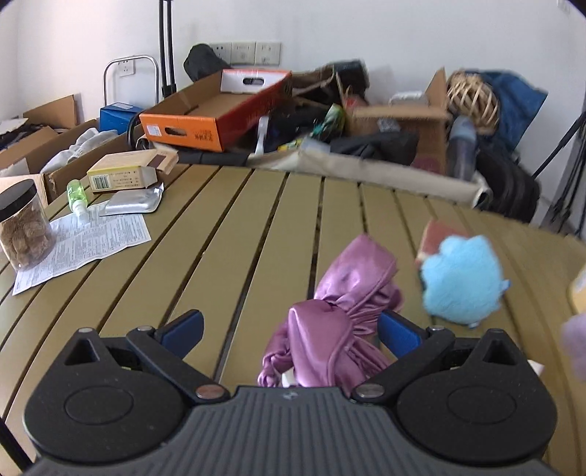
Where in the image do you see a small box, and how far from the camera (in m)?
[125,172], 0.362 m

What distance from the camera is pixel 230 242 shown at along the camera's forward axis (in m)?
0.303

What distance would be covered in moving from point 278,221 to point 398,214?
176 millimetres

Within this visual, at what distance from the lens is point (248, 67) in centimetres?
81.3

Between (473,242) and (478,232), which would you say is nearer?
(473,242)

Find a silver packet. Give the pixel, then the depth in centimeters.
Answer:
(134, 203), 34.0 centimeters

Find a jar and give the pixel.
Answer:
[24,227]

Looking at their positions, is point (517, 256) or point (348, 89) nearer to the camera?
point (517, 256)

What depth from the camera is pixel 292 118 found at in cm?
53.6

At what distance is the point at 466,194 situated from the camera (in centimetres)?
45.3

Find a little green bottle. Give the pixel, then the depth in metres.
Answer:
(78, 196), 0.323 metres

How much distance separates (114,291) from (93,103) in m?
1.207

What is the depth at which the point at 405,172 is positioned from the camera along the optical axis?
0.457 metres

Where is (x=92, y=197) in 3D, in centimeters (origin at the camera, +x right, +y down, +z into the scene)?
(-33.7, -8.0, 36.9)

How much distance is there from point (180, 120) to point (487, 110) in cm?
86.9

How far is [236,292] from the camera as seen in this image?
247 mm

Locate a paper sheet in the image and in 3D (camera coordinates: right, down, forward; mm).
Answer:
(92, 238), at (-258, -8, 285)

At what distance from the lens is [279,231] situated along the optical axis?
1.062 ft

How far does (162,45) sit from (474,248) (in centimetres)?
85.2

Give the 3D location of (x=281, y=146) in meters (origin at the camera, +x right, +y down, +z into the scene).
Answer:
(-0.019, -0.185, 0.494)

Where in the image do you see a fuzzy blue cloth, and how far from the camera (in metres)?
(460, 280), 0.217 metres

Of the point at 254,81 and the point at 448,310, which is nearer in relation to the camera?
the point at 448,310

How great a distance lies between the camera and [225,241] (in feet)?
0.996
